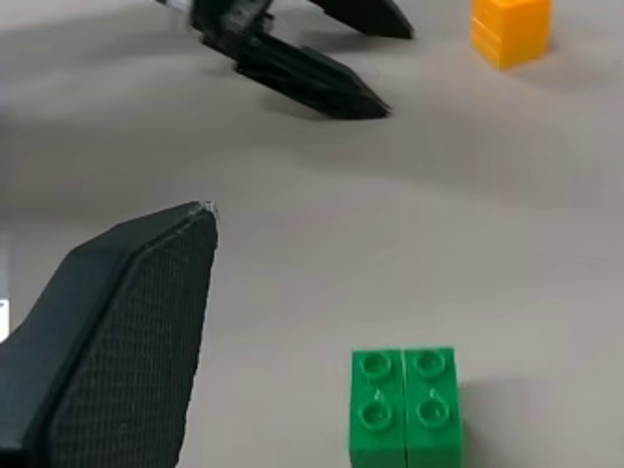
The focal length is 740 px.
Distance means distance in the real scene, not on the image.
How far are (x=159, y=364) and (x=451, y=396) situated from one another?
0.438 ft

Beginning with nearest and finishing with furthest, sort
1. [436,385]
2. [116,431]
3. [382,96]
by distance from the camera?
1. [116,431]
2. [436,385]
3. [382,96]

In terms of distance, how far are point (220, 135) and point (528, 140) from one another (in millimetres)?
141

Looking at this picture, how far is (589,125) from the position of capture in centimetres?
32.4

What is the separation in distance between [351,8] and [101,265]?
32.5 centimetres

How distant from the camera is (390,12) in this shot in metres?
0.377

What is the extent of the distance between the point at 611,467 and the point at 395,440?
0.070 metres

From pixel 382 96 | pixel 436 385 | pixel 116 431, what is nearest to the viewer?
pixel 116 431

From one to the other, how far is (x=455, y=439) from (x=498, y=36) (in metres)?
0.221

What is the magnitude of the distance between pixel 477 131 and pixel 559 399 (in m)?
0.138

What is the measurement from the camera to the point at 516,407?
23.3cm

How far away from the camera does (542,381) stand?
0.779ft

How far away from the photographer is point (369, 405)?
0.202 m

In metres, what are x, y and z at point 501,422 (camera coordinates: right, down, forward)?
(0.059, 0.058, 0.231)

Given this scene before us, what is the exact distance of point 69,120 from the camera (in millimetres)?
372

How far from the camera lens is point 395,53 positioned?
1.228 ft

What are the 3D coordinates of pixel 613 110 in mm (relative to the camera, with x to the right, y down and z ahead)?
(141, -57, 328)

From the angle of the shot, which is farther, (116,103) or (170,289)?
(116,103)

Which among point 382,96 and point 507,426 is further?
point 382,96

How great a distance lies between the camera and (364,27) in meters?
0.384

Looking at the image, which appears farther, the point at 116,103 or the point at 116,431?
the point at 116,103

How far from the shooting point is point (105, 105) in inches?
14.83

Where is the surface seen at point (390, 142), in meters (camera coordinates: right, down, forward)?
(0.035, -0.041, 0.329)
